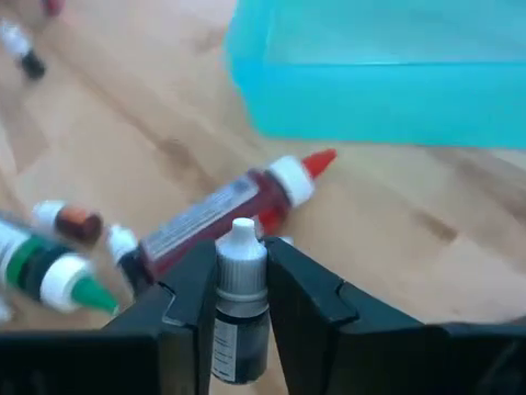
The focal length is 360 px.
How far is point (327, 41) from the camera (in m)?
0.276
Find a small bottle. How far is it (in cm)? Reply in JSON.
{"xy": [35, 264], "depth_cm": 18.8}
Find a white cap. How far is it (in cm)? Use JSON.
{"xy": [288, 170], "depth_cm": 19.2}
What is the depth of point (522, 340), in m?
0.035
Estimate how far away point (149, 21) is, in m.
0.335
